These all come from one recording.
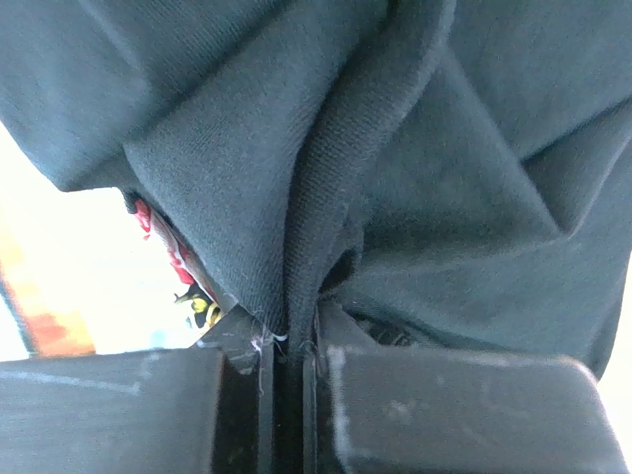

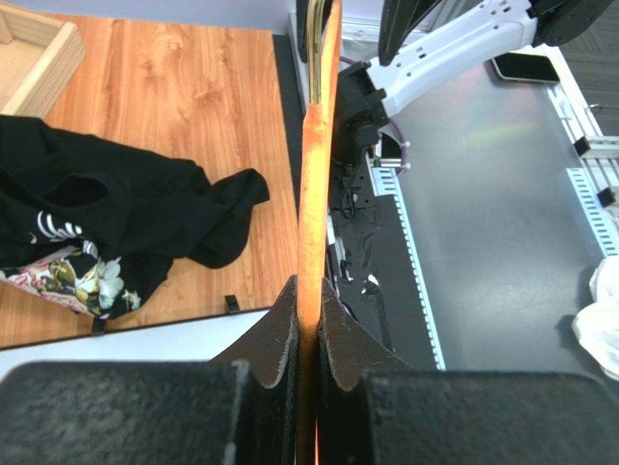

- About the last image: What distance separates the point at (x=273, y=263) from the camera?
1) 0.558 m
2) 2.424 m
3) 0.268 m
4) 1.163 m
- 1
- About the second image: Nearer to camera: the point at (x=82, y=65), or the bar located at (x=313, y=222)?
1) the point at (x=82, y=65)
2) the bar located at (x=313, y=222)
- 2
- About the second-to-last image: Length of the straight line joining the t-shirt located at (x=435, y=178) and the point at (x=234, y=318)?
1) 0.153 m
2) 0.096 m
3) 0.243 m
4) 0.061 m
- 4
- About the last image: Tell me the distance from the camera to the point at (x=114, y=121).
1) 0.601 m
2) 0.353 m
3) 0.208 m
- 1
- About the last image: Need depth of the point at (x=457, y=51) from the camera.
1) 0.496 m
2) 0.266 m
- 1
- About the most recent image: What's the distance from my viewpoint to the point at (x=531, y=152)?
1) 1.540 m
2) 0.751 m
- 2
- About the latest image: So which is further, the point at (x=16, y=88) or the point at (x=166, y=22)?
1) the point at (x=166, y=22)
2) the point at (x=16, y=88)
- 1
